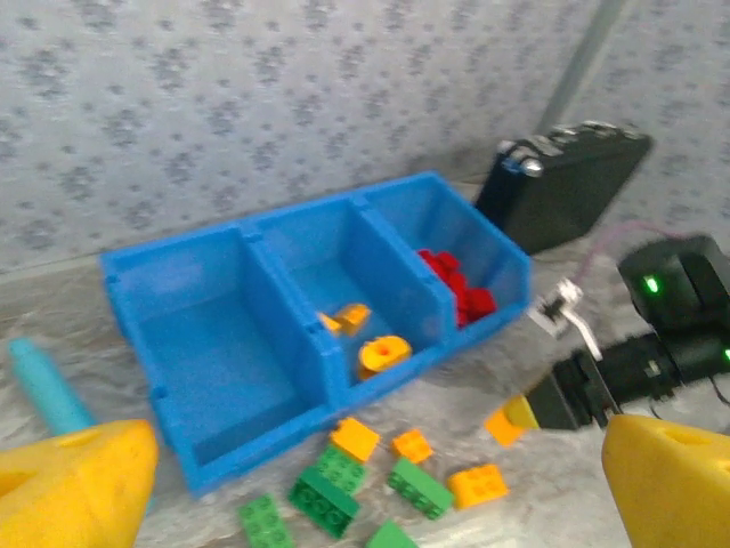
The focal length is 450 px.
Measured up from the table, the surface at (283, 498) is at 0.0 centimeters.
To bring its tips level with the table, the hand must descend 38.1 centimeters.
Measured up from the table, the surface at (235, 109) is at 17.2 centimeters.
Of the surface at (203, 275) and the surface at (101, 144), the surface at (203, 275) is lower.
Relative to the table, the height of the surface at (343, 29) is 26.8 centimeters.
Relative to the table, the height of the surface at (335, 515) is 2.1 centimeters.
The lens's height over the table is 47.1 centimeters.
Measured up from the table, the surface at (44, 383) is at 3.1 centimeters.
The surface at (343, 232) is 5.9 centimeters above the table.
